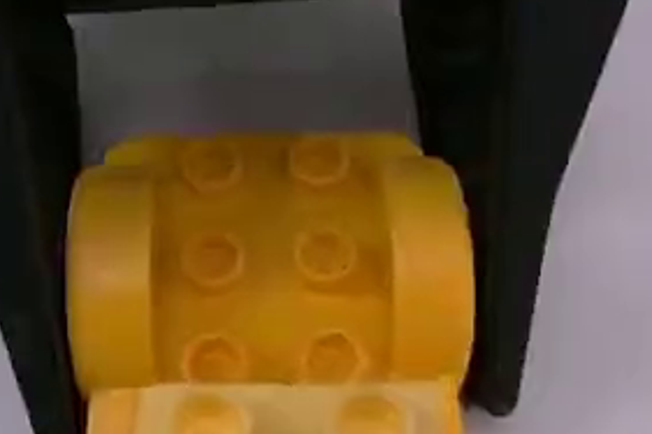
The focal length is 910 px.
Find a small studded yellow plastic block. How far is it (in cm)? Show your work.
Position in the image: (235, 256)
Opposite edges: (71, 267), (470, 252)
Apparent span = √((470 − 71)² + (267 − 252)²) = 399 px
True span ≈ 5.3 cm
Distance = focal length × true span / apparent span = 910 × 5.3 / 399 = 12.1 cm
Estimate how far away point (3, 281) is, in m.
0.115
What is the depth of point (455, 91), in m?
0.133
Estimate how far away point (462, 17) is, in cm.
12.8
